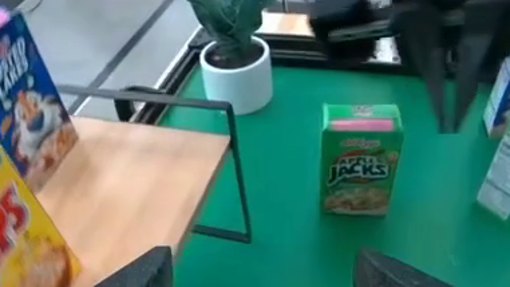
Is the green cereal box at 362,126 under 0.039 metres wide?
No
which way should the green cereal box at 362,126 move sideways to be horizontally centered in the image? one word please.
Left
